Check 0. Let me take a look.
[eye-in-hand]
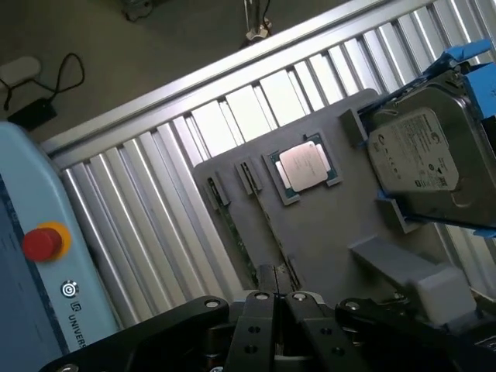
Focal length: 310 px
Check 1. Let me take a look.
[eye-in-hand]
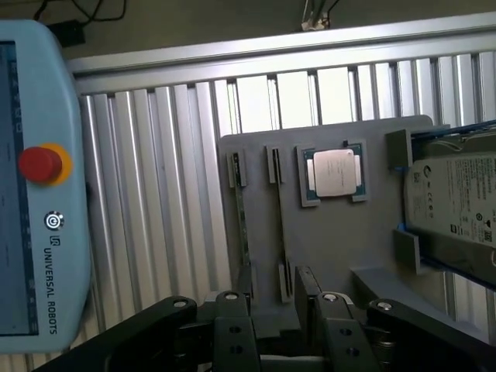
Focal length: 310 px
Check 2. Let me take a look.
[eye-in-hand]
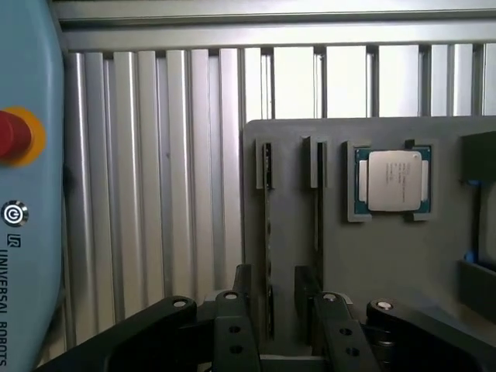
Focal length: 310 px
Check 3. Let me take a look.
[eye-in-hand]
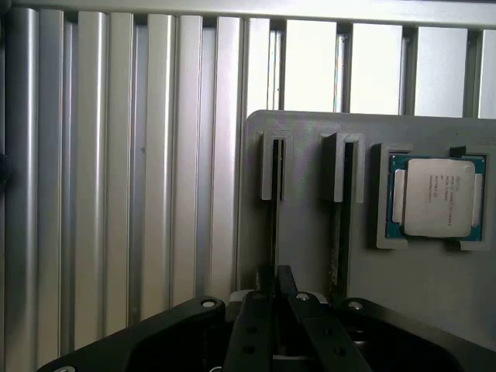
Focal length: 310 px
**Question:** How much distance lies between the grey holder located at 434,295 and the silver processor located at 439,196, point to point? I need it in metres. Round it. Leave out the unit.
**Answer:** 0.06

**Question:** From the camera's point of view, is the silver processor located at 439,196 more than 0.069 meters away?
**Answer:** yes

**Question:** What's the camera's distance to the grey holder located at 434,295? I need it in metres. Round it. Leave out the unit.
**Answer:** 0.18

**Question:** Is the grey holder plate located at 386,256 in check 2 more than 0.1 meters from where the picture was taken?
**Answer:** yes

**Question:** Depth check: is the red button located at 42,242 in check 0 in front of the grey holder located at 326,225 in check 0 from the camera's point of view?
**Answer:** yes

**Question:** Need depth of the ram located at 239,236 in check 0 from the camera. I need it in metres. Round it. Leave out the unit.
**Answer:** 0.31

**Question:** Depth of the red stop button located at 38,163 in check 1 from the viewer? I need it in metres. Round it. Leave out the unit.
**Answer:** 0.24

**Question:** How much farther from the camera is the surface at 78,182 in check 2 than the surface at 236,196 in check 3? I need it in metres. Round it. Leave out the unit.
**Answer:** 0.05

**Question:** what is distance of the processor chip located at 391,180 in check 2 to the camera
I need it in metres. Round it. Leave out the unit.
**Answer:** 0.21

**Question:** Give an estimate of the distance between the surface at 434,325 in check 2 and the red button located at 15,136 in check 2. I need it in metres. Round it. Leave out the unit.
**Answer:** 0.22

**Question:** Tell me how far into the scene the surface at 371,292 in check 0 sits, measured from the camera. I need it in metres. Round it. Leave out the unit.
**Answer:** 0.32

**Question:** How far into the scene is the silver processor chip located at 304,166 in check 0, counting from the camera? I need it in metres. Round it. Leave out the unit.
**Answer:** 0.30

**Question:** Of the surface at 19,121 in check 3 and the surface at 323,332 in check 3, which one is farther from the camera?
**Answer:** surface at 19,121 in check 3

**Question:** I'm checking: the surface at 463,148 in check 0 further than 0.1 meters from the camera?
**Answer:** yes

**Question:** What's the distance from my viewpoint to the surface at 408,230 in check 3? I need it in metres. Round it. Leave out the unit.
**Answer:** 0.16

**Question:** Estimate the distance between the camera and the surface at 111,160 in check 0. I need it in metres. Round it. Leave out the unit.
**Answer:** 0.33

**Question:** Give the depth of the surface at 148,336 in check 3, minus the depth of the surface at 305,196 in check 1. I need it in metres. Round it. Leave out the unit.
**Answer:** -0.20

